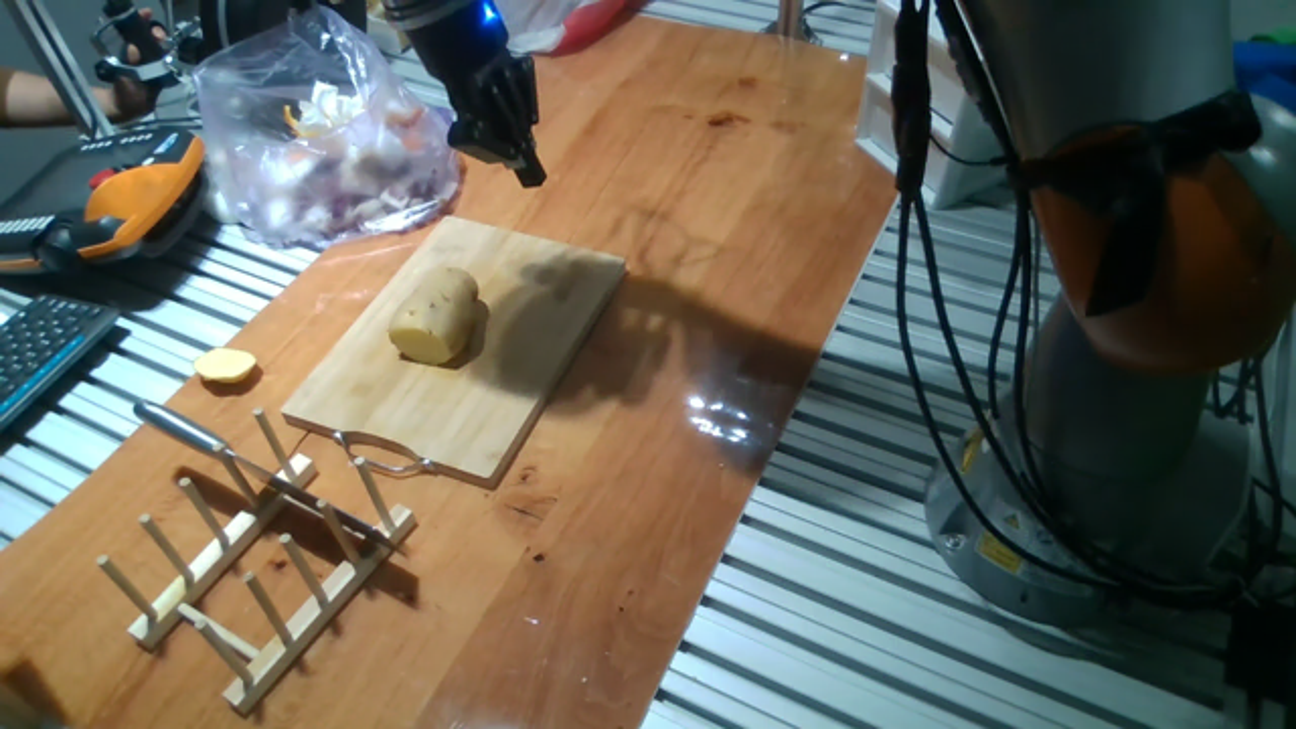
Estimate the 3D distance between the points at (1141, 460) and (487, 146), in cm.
54.8
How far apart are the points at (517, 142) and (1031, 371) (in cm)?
45.7
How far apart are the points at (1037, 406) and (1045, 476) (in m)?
0.052
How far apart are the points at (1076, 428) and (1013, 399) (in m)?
0.052
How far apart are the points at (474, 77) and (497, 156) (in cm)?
6.5
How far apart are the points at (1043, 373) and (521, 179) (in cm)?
46.1
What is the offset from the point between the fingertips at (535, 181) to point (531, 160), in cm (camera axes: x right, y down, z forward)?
-0.2, -1.6, -1.2
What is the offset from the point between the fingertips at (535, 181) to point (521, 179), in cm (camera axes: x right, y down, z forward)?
-1.0, 0.2, -1.8
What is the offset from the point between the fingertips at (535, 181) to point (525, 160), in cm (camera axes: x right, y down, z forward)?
-0.5, -1.2, -2.9
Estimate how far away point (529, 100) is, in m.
0.821
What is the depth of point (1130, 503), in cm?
66.0
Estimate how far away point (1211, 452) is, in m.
0.653
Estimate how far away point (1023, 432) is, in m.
0.686
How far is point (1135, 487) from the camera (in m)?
0.651
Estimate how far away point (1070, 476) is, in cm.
66.5
